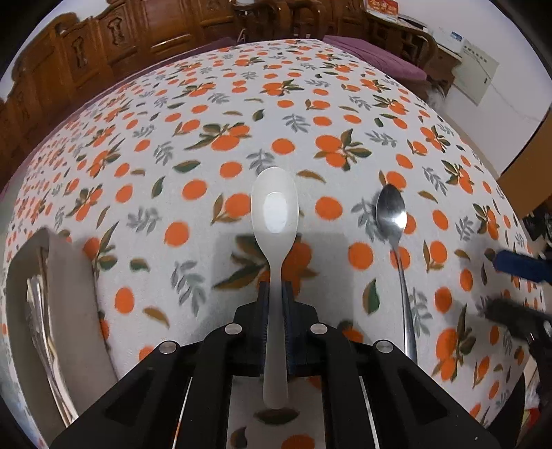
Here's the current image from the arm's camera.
[INFO] the spot at (274,238) camera distance: 14.0 cm
[INFO] more distant: the spot at (110,292) or the spot at (291,100): The spot at (291,100)
[INFO] camera depth of the spot at (265,229): 14.3 cm
[INFO] the spot at (292,295) camera distance: 10.7 cm
[INFO] closer one (the spot at (270,236), the spot at (209,142)): The spot at (270,236)
[INFO] 3D distance between the spot at (265,229) and the spot at (110,292): 13.5 cm
